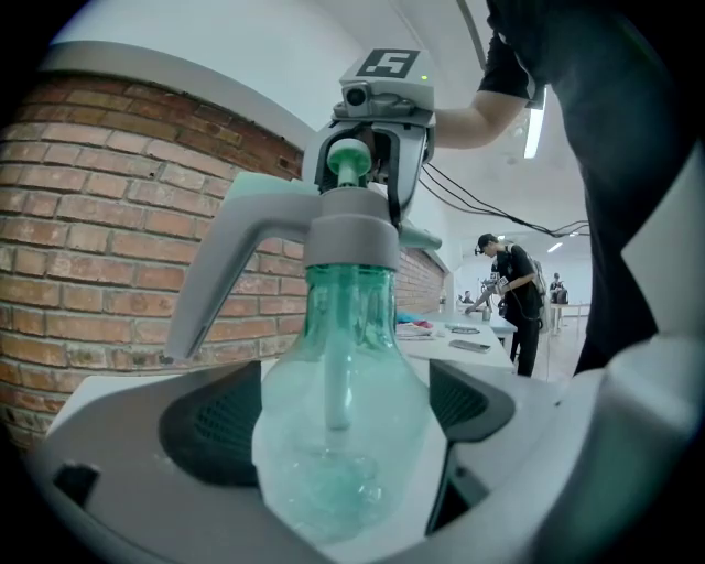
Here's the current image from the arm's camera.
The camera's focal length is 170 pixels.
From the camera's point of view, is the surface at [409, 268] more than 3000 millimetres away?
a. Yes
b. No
b
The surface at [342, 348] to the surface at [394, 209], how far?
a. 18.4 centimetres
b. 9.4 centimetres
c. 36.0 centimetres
b
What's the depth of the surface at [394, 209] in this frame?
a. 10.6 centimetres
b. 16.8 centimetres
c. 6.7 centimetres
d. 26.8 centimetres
a
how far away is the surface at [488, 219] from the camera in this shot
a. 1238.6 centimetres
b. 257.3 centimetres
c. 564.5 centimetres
b
